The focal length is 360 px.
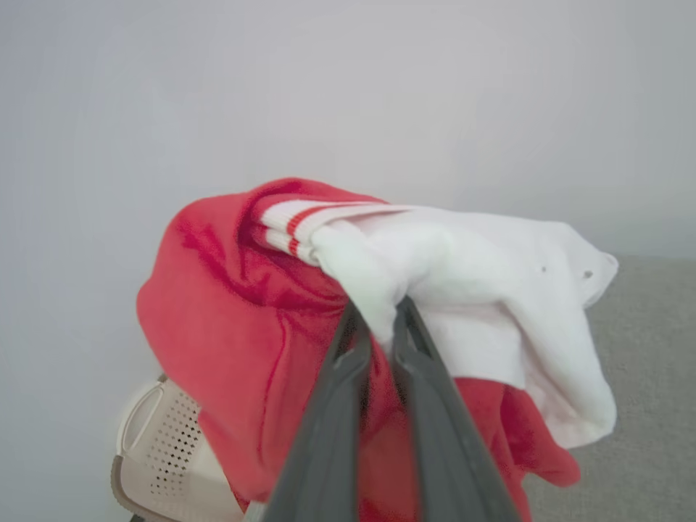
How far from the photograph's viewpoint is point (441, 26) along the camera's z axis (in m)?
0.320

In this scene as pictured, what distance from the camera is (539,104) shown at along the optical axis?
0.334m

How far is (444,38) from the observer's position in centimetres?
32.7

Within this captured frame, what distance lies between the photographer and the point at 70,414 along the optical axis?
1.614 ft

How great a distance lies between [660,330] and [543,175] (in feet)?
0.653

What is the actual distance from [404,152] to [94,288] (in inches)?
17.04

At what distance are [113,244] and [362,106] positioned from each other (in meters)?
0.373

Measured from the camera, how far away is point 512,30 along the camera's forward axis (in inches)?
11.84

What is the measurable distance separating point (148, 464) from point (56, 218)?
369 millimetres

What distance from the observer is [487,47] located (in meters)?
0.317

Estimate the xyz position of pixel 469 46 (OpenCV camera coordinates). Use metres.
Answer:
(0.116, -0.208, 0.323)

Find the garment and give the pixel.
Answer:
(225, 304)

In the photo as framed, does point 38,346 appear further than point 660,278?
Yes

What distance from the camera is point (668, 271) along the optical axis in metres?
0.294

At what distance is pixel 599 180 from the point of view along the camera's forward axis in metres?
0.360

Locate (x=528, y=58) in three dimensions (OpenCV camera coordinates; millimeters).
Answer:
(169, -191, 309)

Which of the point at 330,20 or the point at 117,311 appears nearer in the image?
the point at 330,20
